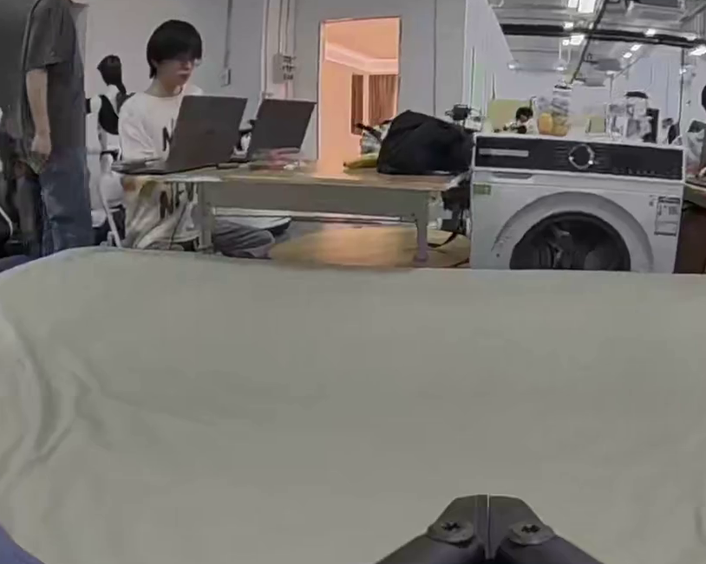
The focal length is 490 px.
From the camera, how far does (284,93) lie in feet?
20.36

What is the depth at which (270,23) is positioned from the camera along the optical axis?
571.5 cm

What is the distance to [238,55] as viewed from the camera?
581.1 centimetres

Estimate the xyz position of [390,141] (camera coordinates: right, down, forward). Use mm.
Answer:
(92, -380, 1307)

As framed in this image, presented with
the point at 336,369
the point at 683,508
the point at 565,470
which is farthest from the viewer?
the point at 336,369

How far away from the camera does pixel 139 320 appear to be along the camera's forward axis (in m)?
0.78

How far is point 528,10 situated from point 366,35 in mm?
2680

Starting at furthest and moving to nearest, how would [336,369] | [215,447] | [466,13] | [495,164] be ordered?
[466,13] > [495,164] > [336,369] > [215,447]

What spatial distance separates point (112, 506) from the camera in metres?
0.37

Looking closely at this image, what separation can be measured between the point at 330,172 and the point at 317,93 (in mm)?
5456

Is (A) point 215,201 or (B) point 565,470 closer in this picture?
(B) point 565,470

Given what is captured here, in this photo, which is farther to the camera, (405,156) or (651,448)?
(405,156)

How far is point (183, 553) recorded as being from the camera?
320 mm

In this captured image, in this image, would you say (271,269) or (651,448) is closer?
(651,448)

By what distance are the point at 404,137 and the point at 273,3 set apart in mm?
5534

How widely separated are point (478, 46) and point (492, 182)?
5842mm

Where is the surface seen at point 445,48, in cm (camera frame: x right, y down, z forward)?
(103.6, -296.0, 571.1)

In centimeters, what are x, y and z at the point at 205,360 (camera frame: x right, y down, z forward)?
(-19.2, 9.9, 62.4)

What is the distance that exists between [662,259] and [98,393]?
1321 mm

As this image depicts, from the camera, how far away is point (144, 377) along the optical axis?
583mm

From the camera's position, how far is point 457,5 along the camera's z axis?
5.51 metres

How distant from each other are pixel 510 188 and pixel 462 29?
529.7cm

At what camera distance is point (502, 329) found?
68.0cm
